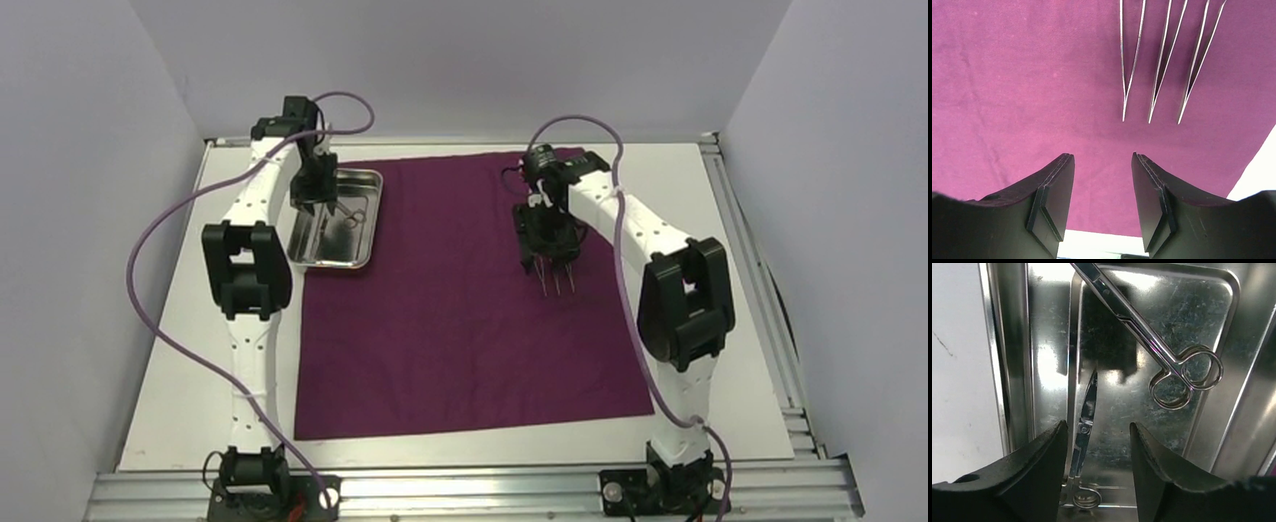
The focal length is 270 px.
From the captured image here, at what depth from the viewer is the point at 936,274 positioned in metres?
0.147

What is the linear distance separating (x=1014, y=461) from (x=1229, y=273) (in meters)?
0.143

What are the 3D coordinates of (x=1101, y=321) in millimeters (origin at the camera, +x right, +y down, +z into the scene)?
(-1, -41, 158)

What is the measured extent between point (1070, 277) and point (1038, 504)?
0.114 metres

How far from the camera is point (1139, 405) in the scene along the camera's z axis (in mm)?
189

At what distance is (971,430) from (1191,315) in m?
0.172

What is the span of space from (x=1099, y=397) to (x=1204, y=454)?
0.099 m

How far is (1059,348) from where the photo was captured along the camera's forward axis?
6.56 inches

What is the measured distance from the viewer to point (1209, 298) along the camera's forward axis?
0.152 metres

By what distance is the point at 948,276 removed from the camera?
14.7cm

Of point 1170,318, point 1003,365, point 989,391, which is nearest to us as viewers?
point 1003,365

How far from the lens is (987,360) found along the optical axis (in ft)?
0.566

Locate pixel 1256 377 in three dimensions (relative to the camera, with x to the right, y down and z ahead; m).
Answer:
(0.102, -0.010, 0.179)

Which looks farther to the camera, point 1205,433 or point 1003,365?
point 1205,433

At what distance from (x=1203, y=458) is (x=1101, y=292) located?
0.151m

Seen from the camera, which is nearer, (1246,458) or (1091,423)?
(1091,423)

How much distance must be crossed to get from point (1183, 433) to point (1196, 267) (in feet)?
0.372

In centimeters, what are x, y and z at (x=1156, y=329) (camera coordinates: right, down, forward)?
(3.1, -3.8, 16.1)

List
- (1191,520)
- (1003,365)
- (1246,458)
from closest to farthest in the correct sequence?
1. (1191,520)
2. (1003,365)
3. (1246,458)

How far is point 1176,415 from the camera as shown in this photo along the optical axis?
0.193 m

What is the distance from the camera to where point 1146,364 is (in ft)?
0.566

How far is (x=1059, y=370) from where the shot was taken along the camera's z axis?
174 millimetres

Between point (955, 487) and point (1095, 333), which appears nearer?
point (955, 487)
